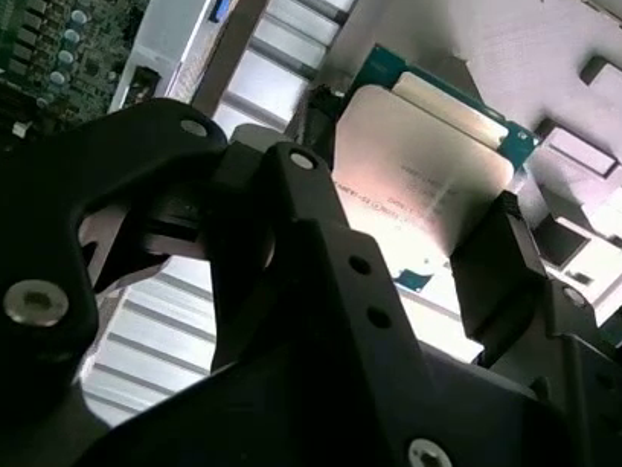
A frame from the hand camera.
Operator: How far back from the lens is point (320,191) in meters? No need to be exact. Just the number.
Robot: 0.11
Operator: How far from the camera would you say point (293,283) is in meters? No need to be exact. Just the number.
Robot: 0.09
Operator: Kindly provide the distance between point (613,287) and point (197,31). Report lengths in meters. No need to be exact. Just the number.
Robot: 0.39
